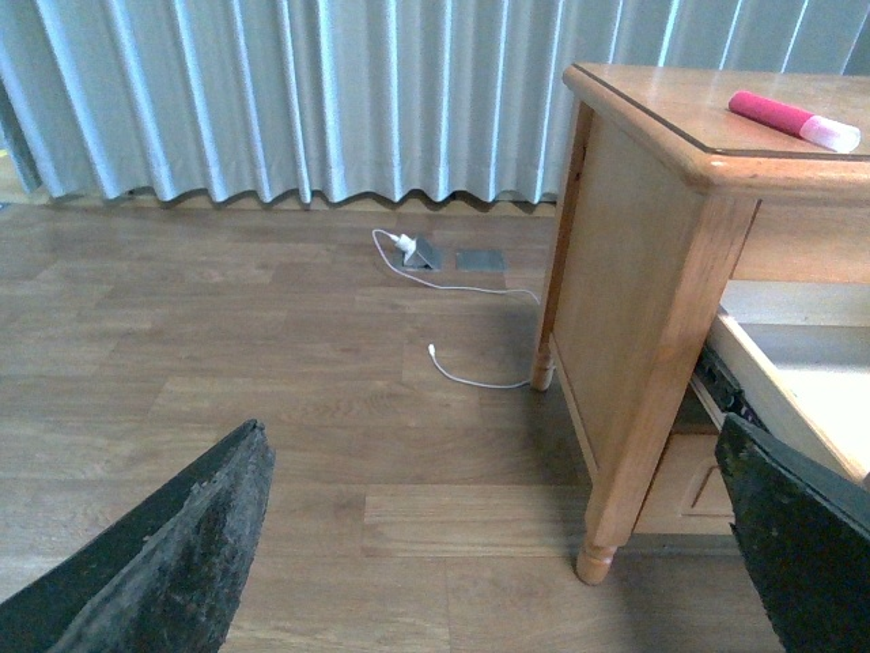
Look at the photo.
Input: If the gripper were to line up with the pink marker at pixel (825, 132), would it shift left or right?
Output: right
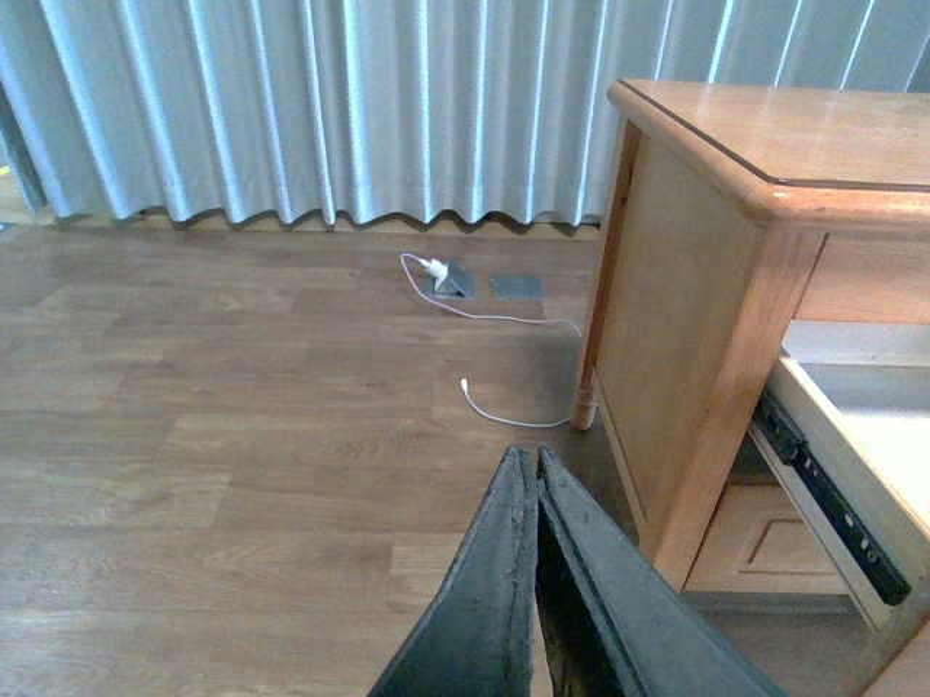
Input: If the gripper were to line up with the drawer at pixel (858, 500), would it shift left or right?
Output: right
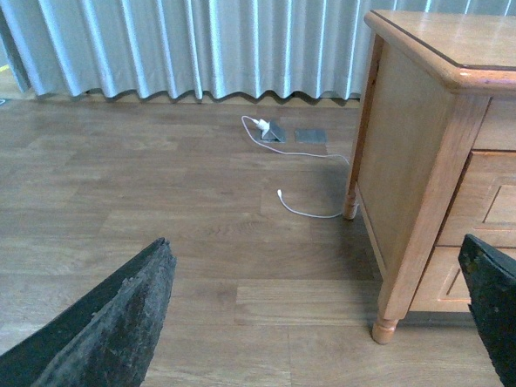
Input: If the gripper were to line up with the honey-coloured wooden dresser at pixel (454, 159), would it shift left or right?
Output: right
